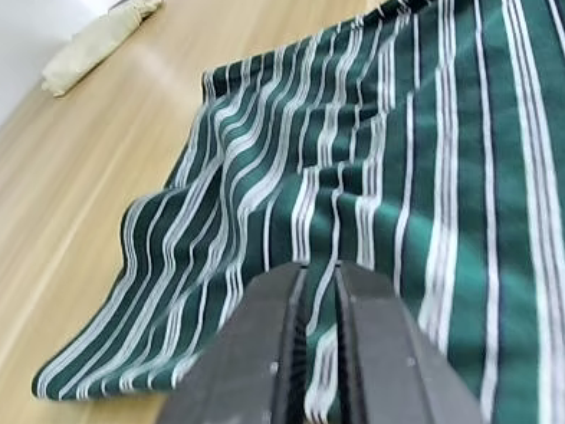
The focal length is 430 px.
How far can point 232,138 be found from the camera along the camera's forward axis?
308 mm

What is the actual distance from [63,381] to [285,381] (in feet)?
0.78

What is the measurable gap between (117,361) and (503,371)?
0.20 metres

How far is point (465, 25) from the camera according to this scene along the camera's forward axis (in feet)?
0.81

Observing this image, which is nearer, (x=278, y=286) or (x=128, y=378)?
(x=278, y=286)

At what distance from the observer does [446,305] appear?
0.15 metres

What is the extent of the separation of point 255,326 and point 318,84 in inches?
9.96

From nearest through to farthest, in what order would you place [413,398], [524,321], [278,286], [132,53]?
[413,398] < [278,286] < [524,321] < [132,53]

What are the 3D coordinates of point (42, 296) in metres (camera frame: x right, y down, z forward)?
(-0.183, 0.066, 0.347)

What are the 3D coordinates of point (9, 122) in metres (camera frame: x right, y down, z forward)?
(-0.473, -0.154, 0.800)

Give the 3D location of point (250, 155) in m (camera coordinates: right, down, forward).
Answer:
(-0.020, -0.036, 0.285)

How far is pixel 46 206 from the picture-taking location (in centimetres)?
47.0

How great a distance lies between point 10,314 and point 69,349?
0.400 feet

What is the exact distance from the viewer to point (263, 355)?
6.6 centimetres

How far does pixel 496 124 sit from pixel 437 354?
157 millimetres

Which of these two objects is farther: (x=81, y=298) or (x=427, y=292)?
(x=81, y=298)

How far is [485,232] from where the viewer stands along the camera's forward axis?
0.530 feet

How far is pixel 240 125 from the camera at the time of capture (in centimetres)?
31.8

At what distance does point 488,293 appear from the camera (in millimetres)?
146

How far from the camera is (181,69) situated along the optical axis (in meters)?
0.50

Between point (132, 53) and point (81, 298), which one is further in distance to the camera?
point (132, 53)

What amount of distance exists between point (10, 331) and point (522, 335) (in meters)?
0.35

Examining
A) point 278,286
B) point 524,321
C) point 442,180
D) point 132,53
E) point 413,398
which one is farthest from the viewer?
point 132,53
